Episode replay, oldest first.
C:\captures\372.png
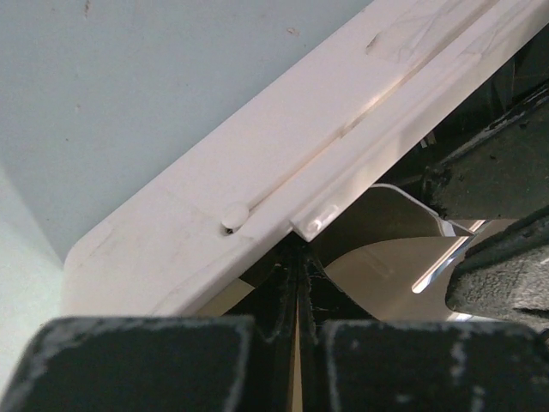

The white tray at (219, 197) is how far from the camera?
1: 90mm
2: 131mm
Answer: 1
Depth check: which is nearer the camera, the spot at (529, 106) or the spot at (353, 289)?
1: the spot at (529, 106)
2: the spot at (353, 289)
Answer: 1
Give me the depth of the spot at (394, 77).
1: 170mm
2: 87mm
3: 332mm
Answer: 2
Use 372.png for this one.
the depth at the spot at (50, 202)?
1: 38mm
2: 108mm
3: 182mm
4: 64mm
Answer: 2
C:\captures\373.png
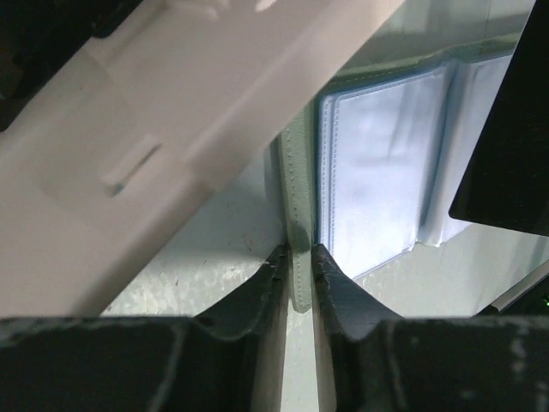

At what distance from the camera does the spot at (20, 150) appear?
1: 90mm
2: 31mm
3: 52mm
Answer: 1
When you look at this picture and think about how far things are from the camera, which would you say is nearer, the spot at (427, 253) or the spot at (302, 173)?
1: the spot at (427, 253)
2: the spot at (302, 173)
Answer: 2
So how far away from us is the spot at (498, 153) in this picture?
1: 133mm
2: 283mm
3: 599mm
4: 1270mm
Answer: 1
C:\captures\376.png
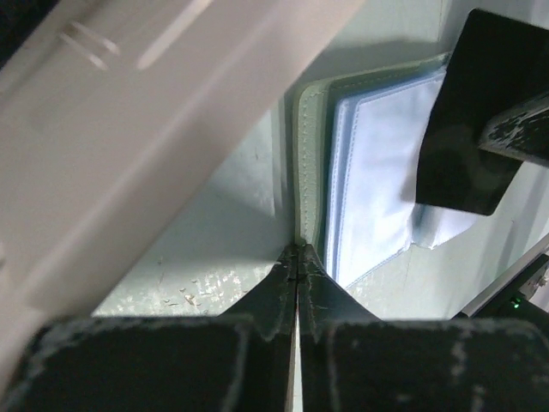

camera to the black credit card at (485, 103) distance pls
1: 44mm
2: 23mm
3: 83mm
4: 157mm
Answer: 4
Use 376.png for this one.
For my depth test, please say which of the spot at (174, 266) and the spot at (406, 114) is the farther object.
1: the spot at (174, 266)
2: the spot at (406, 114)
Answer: 2
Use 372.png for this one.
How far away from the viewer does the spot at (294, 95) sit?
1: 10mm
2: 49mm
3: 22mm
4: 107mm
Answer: 4
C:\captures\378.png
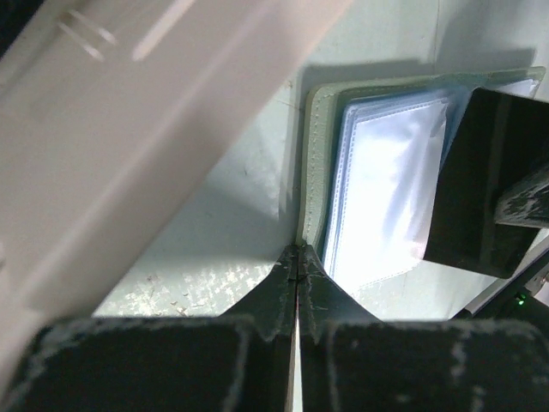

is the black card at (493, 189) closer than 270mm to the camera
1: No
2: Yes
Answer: 2
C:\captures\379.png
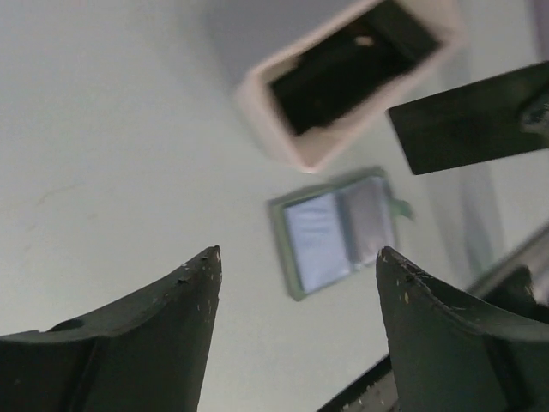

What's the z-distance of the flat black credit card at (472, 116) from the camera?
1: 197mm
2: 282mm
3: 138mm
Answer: 1
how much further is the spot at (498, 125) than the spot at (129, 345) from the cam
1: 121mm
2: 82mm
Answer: 1
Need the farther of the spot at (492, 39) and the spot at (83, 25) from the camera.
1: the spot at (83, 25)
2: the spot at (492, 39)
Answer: 2
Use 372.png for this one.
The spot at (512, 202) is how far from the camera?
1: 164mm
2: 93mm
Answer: 2
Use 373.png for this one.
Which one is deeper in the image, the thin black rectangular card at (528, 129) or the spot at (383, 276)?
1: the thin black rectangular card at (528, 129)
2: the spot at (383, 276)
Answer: 2
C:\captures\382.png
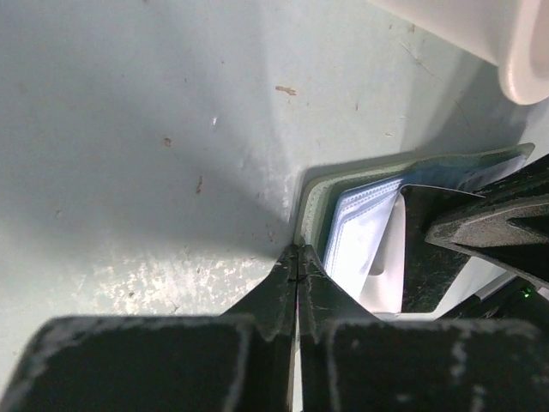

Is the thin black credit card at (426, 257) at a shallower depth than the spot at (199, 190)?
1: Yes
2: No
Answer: 2
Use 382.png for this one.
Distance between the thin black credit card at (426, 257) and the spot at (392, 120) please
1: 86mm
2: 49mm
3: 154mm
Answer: 1
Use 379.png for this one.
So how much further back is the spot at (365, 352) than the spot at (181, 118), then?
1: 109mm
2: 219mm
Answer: 1
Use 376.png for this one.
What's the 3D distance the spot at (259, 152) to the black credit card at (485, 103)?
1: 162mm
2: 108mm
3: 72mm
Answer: 2
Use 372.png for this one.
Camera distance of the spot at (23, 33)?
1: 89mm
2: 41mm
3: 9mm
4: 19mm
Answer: 1
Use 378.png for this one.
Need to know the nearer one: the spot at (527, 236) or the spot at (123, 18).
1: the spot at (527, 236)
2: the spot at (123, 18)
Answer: 2
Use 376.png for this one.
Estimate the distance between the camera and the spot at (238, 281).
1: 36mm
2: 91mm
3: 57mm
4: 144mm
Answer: 4
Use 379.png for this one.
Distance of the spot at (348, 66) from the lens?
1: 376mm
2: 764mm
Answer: 1
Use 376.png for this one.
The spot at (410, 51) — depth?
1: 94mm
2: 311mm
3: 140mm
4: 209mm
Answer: 3
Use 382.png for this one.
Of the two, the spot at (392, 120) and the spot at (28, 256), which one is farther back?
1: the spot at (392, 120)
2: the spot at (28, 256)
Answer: 1
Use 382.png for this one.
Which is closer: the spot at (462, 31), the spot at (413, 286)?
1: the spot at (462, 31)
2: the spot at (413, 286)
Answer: 1
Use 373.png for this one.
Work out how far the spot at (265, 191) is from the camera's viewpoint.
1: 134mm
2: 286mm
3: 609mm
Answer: 1
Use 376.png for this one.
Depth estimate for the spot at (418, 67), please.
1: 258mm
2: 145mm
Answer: 2
